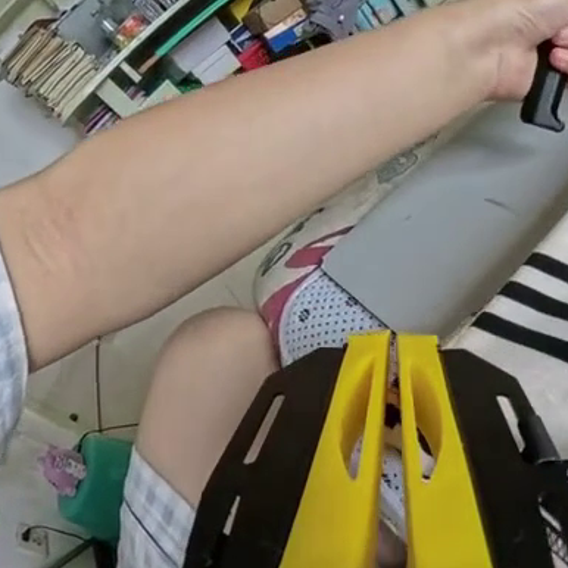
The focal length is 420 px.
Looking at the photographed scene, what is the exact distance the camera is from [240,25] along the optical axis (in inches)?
102.79

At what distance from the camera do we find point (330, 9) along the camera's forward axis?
5.835 feet

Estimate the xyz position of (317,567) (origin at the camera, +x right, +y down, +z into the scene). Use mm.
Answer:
(3, 45, 57)

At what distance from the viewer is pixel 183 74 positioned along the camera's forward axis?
255.2cm

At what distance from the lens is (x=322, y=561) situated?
0.058 meters

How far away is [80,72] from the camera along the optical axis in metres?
2.086

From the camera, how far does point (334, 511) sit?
66 millimetres

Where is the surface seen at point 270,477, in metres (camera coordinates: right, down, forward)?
(-0.004, 0.037, 0.075)

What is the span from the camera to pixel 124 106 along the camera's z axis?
2326 mm

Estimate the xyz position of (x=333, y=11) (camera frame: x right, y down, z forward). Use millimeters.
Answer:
(165, -1287, 1755)

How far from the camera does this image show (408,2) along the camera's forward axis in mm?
2525

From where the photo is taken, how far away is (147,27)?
2156mm
